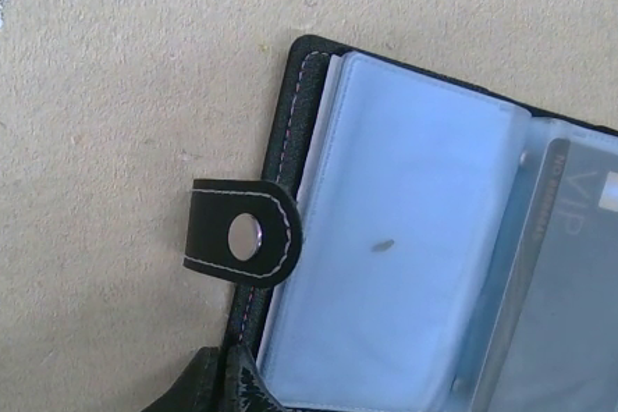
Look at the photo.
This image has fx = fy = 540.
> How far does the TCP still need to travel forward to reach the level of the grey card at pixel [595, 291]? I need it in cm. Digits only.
2.4
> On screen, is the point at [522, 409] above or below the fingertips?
below
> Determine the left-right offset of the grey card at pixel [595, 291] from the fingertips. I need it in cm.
11.4 right
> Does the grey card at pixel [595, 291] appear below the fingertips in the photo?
no
